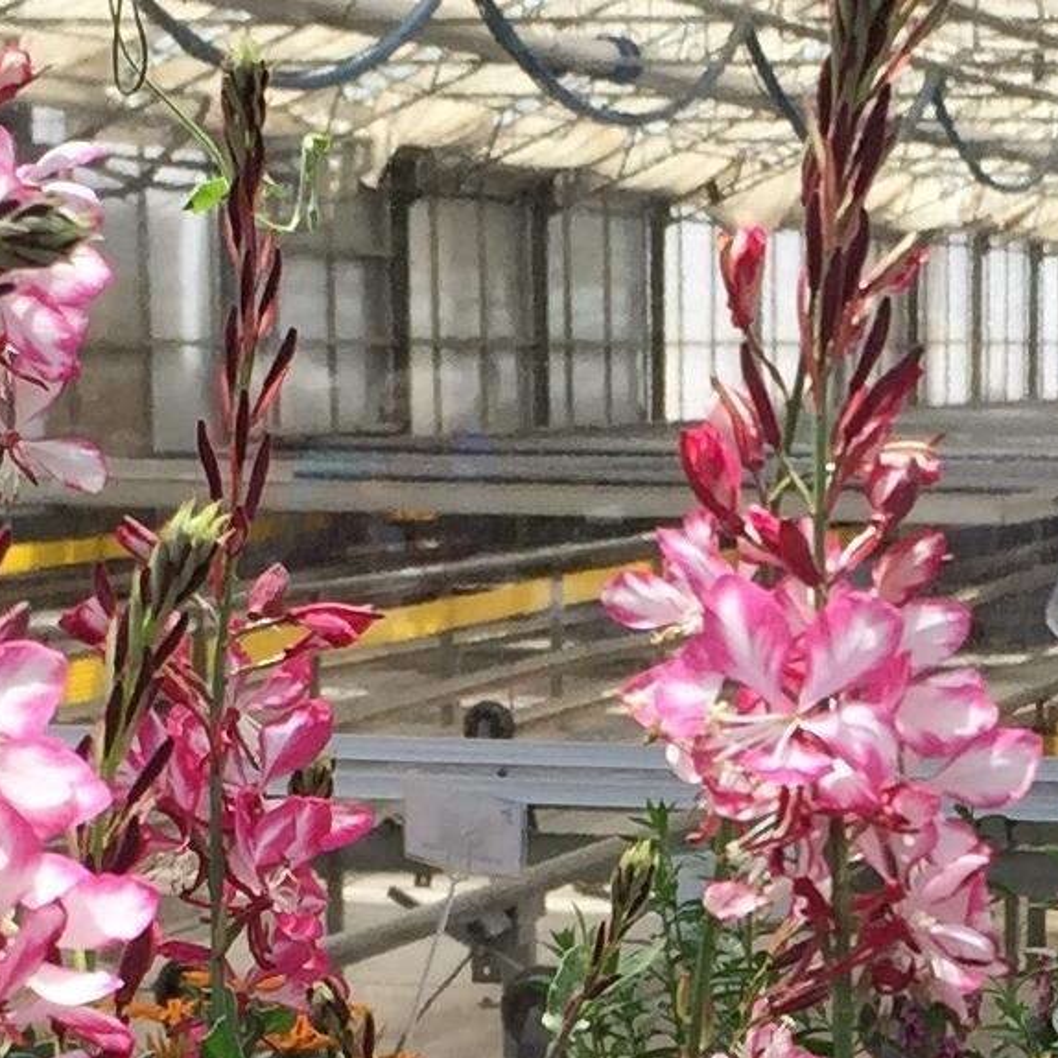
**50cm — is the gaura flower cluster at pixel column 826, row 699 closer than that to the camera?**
Nope.

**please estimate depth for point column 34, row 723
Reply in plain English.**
Point column 34, row 723 sits about 64.3cm away.

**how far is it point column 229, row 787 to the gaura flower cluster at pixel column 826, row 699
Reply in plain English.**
Close to 14.1cm.

